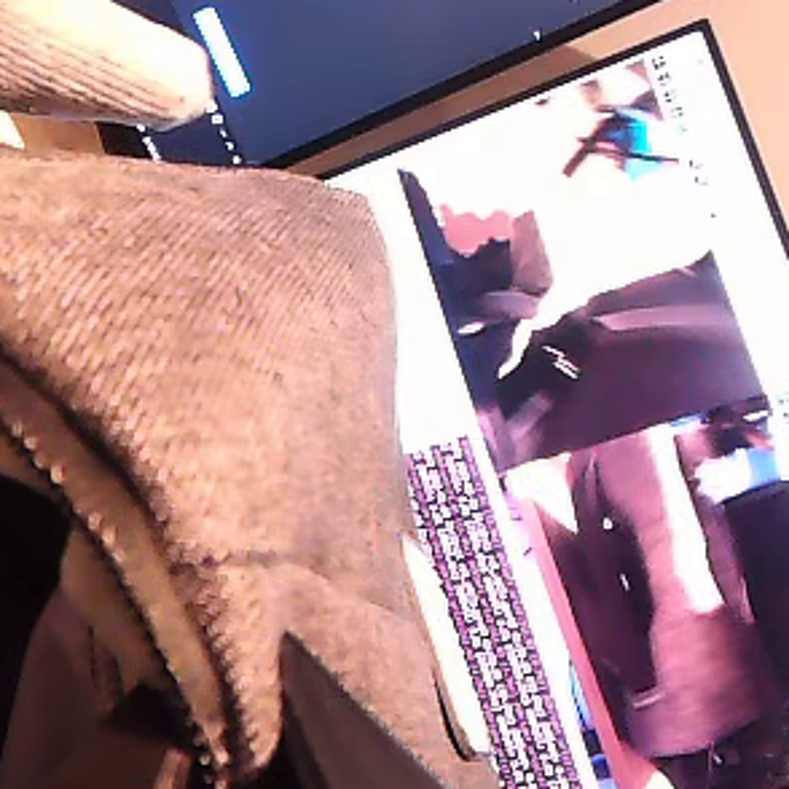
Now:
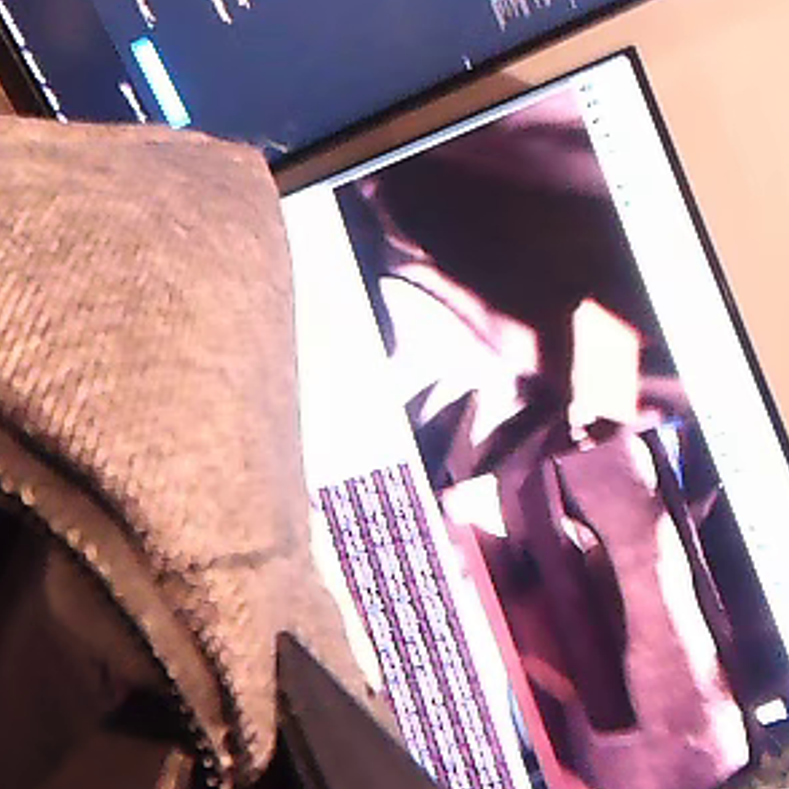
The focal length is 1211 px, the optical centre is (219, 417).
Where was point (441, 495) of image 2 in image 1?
[502, 470]
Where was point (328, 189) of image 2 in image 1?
[391, 169]
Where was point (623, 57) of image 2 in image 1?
[696, 31]
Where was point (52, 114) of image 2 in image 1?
hidden
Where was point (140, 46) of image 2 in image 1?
[203, 13]
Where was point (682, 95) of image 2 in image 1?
[750, 70]
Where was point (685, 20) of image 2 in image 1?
out of view
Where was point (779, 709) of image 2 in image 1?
out of view
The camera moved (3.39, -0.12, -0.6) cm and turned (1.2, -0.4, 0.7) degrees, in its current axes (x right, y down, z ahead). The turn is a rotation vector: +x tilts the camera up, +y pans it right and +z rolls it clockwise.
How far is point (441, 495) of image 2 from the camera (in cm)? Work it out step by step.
In image 1: (502, 470)
Lens distortion: small
With the camera's turn undone = (502, 470) rotated by (-1.2, 0.4, -0.7) degrees = (512, 492)
Disparity in x = 512 - 441 = 71 px
Pixels from centre = 512 - 219 = 293 px
Depth = (focal length × move right - pixels from centre × move ahead) / disparity = (1211 × 3.39 - 293 × (-0.6)) / 71 = (4105.29 - (-175.8)) / 71 = 4281.09 / 71 = 60.3 cm
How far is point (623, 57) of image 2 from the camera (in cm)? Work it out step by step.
In image 1: (696, 31)
Lens distortion: small
With the camera's turn undone = (696, 31) rotated by (-1.2, 0.4, -0.7) degrees = (698, 52)
Disparity in x = 698 - 623 = 75 px
Pixels from centre = 698 - 219 = 479 px
Depth = (focal length × move right - pixels from centre × move ahead) / disparity = (1211 × 3.39 - 479 × (-0.6)) / 75 = (4105.29 - (-287.4)) / 75 = 4392.69 / 75 = 58.6 cm
